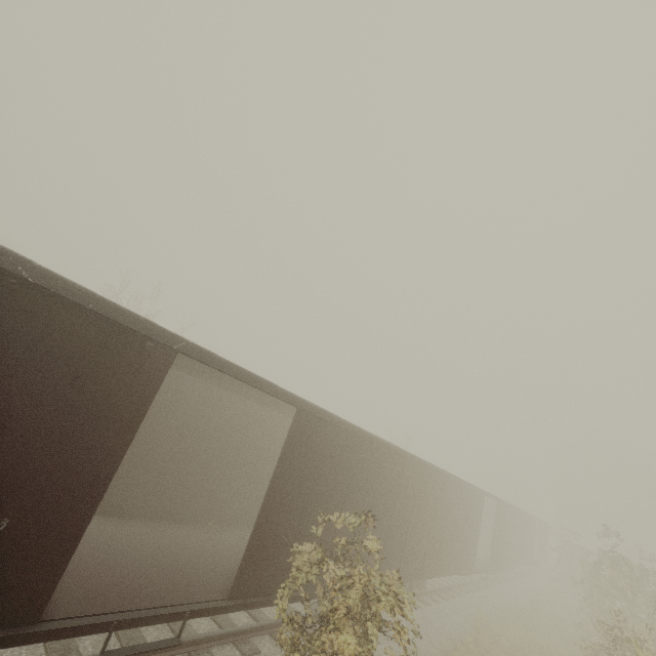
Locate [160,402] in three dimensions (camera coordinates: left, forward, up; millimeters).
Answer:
(4044, 7914, -1793)

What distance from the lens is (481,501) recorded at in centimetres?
1631

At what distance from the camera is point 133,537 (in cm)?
658

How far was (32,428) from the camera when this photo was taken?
362 cm

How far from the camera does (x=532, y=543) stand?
27625 millimetres

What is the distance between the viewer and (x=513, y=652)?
1158 centimetres

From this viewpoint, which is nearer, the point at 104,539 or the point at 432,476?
the point at 104,539

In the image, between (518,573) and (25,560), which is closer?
(25,560)

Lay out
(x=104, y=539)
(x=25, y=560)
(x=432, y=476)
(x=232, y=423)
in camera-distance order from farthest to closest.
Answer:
(x=432, y=476) → (x=232, y=423) → (x=104, y=539) → (x=25, y=560)

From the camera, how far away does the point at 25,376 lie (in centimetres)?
357

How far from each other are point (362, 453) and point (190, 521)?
480cm

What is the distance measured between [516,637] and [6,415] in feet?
59.3

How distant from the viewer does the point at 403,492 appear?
10211 millimetres

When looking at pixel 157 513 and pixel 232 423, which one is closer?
pixel 157 513

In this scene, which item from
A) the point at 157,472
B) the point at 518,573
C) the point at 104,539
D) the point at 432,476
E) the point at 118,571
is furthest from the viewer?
the point at 518,573

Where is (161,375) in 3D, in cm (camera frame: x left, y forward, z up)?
(236, 464, -67)

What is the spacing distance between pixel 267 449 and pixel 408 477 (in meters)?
4.58

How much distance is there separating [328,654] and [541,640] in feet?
51.9

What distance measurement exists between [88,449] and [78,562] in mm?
2615

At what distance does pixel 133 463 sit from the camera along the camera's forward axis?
7.51 meters
